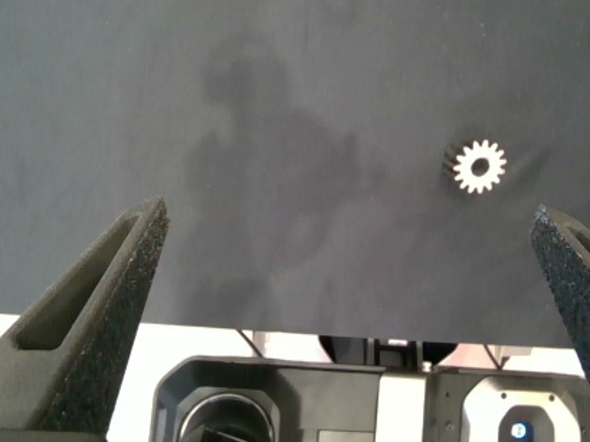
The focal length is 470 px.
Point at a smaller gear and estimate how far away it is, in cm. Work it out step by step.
Position in the image: (475, 161)
Edges: (450, 174), (505, 160)
Apparent size = sqrt((505 - 450)^2 + (174 - 160)^2) = 57 px
Actual size ≈ 4.4 cm
Distance from the camera = focal length * actual size / apparent size = 470 * 4.4 / 57 = 36.3 cm
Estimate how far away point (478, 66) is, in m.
0.36
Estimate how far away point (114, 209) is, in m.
0.37
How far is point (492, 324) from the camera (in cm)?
44.4
